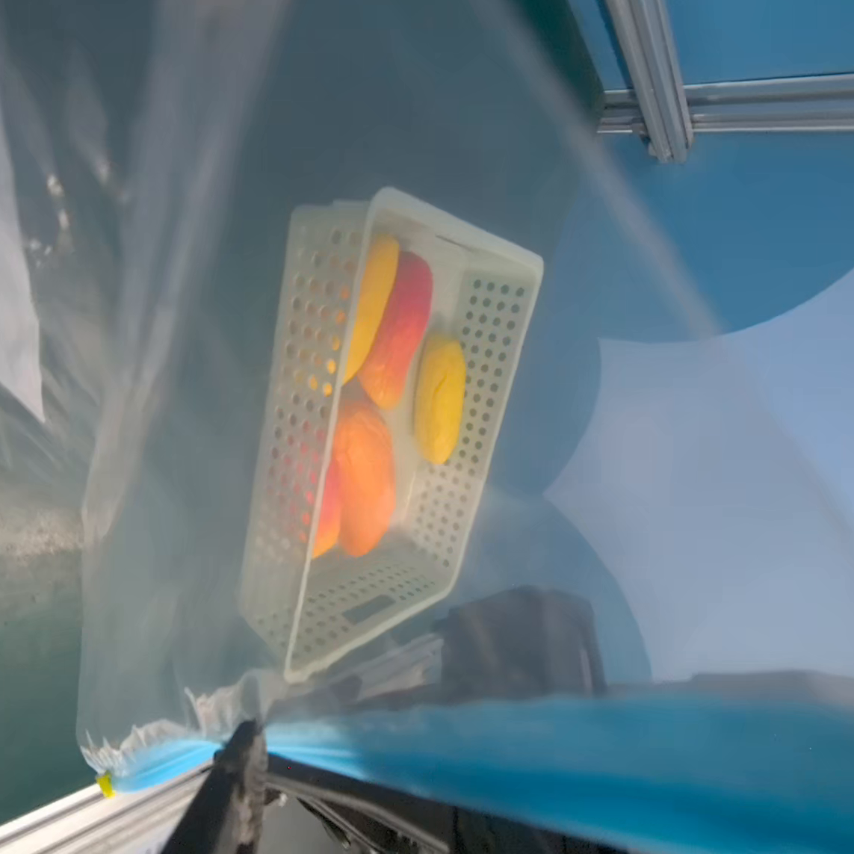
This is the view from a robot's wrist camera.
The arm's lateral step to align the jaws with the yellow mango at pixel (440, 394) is 3 inches right.
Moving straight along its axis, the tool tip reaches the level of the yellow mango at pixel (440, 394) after 14 inches.
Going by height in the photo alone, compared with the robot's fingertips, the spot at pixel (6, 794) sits lower.
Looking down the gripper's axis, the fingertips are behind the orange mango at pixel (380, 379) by 12 inches.
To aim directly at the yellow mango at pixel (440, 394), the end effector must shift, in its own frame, down.
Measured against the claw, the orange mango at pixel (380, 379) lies right.
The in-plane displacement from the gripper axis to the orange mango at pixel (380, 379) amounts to 1 inch right and 2 inches down.
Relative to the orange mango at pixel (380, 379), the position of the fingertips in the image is lower.
